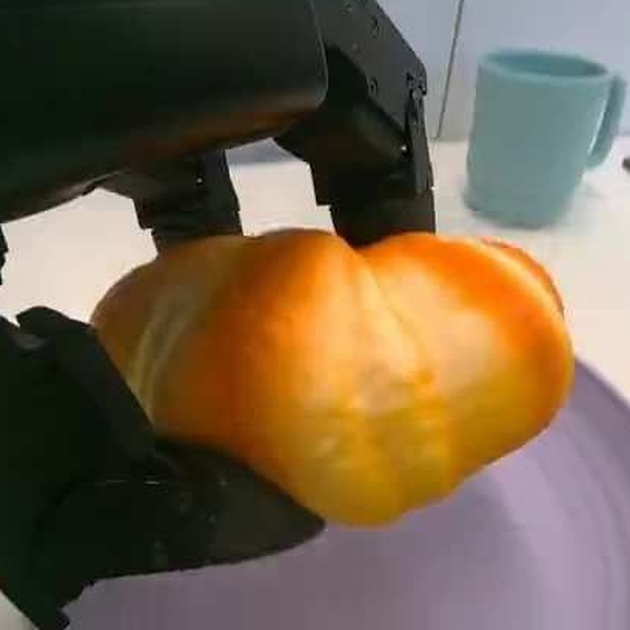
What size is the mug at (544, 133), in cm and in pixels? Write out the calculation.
Physical size ≈ 11.9 cm
Edges: (533, 225), (555, 53)
Size in the image = sqrt((555 - 533)^2 + (225 - 53)^2) = 173 px
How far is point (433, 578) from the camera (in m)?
0.191
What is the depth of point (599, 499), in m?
0.212
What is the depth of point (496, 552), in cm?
20.0
